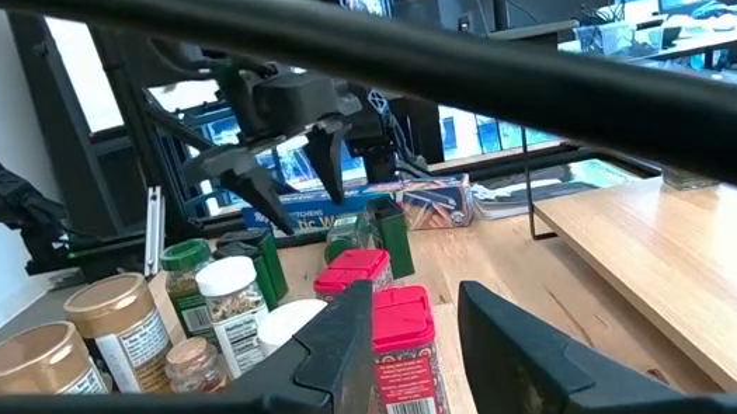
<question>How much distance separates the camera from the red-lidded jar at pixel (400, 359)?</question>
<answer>26.8 cm</answer>
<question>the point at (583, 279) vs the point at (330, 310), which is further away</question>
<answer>the point at (583, 279)</answer>
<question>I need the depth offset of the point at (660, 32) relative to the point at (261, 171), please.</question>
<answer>159.8 cm</answer>
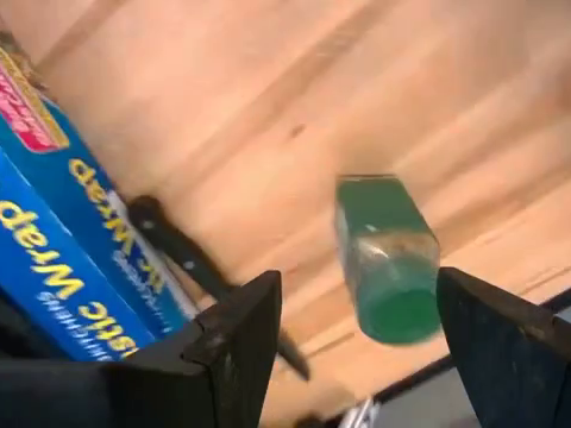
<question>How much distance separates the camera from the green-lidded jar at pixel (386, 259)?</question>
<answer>17.6 cm</answer>
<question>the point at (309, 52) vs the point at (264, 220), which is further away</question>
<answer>the point at (264, 220)</answer>
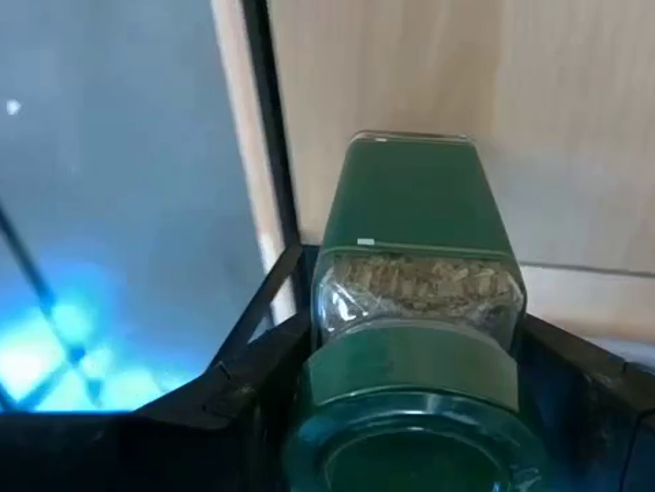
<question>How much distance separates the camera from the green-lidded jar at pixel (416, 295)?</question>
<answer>8.1 cm</answer>
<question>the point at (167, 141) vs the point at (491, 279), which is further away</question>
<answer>the point at (167, 141)</answer>
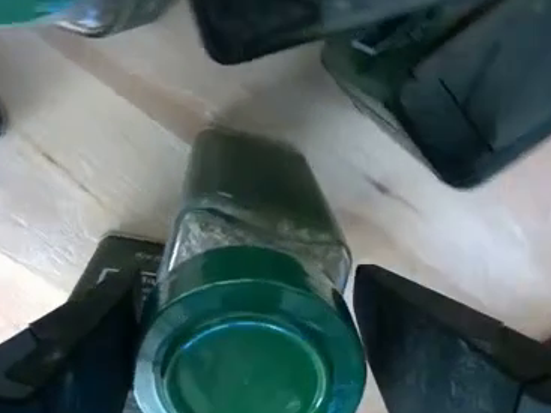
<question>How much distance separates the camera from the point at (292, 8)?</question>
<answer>8.9 cm</answer>
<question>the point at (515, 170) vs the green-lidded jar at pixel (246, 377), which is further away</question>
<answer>the point at (515, 170)</answer>
